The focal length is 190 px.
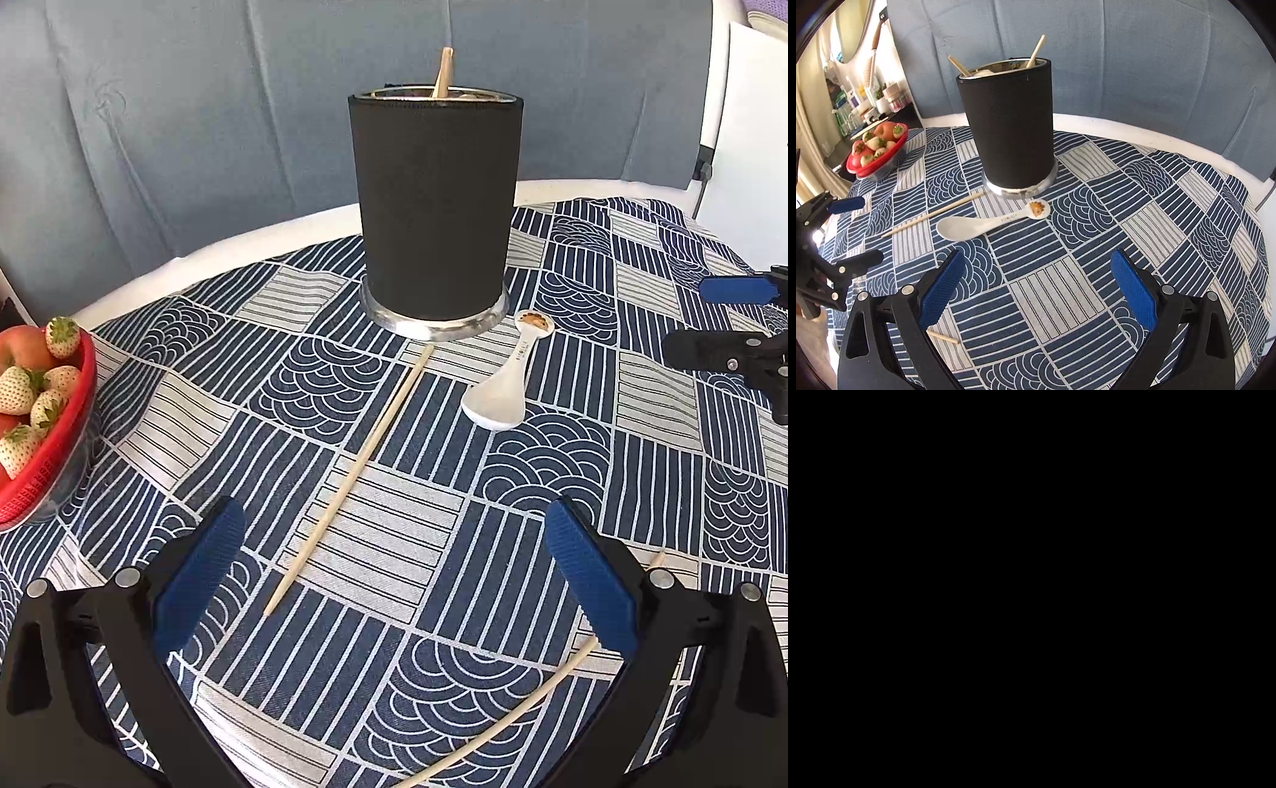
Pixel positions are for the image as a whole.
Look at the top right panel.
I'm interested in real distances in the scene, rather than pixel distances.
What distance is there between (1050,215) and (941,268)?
15.7 centimetres

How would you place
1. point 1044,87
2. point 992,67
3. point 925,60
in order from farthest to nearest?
point 925,60
point 992,67
point 1044,87

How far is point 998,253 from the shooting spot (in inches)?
7.82

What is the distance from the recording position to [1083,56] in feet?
0.840

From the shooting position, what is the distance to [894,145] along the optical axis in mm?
282

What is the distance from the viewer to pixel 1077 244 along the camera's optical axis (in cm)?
19.9

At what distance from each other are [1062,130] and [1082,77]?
124mm

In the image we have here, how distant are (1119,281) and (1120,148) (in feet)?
0.883

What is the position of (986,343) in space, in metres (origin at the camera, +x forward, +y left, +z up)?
(0.136, 0.048, -0.141)

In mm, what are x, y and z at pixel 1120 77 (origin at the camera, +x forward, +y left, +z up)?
(263, -160, 229)

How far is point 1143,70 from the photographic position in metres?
0.233

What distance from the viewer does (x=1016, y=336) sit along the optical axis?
141 millimetres

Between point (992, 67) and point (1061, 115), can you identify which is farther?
point (1061, 115)

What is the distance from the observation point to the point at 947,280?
0.281ft

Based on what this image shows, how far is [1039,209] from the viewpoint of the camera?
0.227 m

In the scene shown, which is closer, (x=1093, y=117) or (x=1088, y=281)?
(x=1088, y=281)

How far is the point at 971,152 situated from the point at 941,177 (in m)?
0.075
